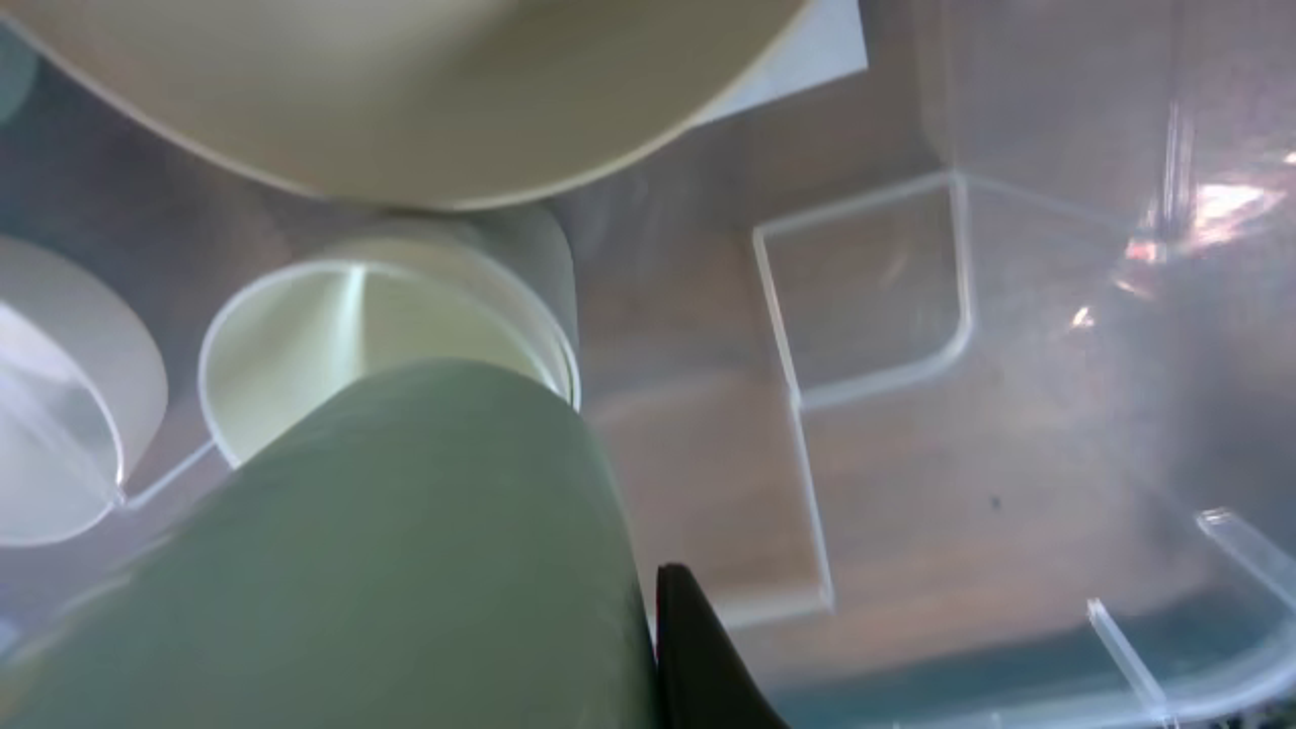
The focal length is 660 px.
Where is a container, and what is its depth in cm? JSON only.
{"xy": [84, 375], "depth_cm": 21.4}
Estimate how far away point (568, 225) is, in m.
0.23
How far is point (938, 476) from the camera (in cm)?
28.2
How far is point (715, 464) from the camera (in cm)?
28.0
